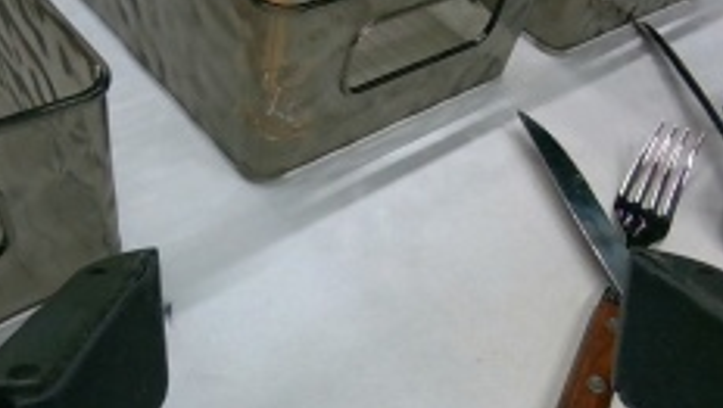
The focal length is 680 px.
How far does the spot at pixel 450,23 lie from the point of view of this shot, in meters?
Maybe 0.320 m.
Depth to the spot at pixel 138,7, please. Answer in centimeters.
26.7 cm or so.
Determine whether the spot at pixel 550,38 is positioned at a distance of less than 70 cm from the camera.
yes
